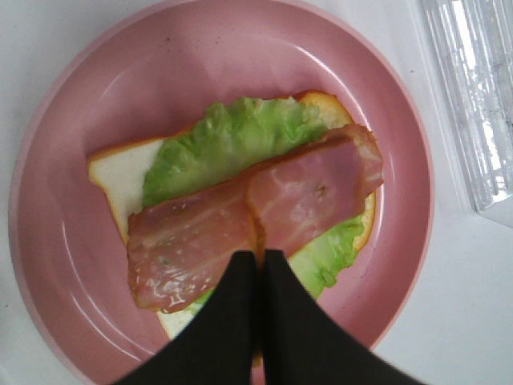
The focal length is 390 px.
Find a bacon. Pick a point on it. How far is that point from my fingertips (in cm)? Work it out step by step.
Where the fingertips would meet: at (254, 278), depth ≈ 12.1 cm
Bacon: at (291, 196), depth ≈ 18.4 cm
Forward = object depth - fingertip depth = 18.4 - 12.1 = 6.3 cm
Right of the fingertips ≈ 1.7 cm
Down from the fingertips ≈ -2.1 cm
Total distance = sqrt(forward^2 + right^2 + down^2) = sqrt(6.3^2 + 1.7^2 + (-2.1)^2) = 6.9 cm
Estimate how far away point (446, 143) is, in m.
0.266
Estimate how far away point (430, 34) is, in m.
0.251
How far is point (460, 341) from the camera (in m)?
0.292
